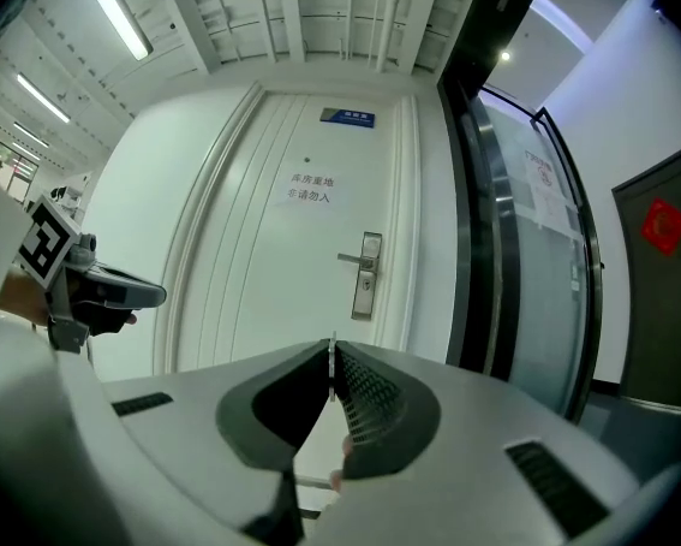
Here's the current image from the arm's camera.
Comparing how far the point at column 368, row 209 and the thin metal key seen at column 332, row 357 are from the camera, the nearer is the thin metal key seen at column 332, row 357.
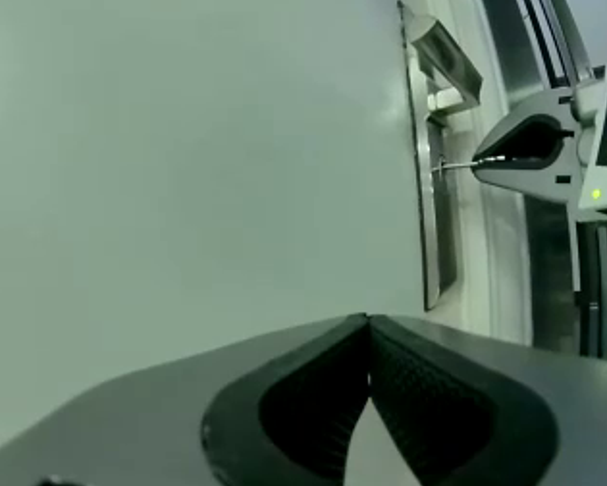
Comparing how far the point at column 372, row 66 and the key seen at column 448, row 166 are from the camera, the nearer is the point at column 372, row 66.
